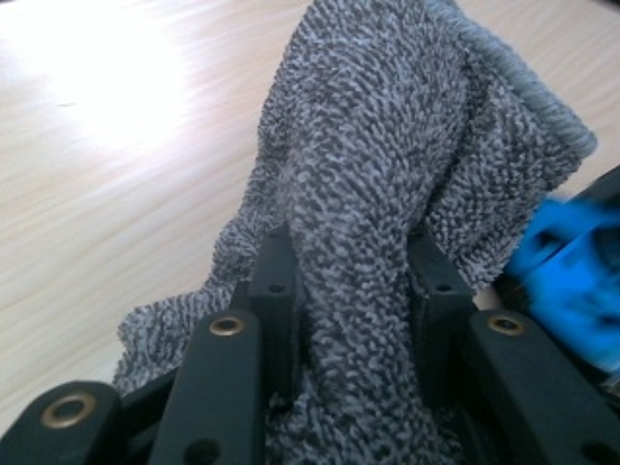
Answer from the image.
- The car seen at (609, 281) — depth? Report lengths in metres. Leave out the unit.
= 0.134
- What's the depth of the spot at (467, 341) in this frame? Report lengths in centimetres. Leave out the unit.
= 7.0
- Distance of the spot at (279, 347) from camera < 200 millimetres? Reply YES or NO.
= YES
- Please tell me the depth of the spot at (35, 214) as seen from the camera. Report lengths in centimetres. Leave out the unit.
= 19.8
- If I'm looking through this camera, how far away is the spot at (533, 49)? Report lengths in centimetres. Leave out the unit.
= 34.9
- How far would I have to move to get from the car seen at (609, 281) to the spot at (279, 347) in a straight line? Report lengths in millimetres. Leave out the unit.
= 116
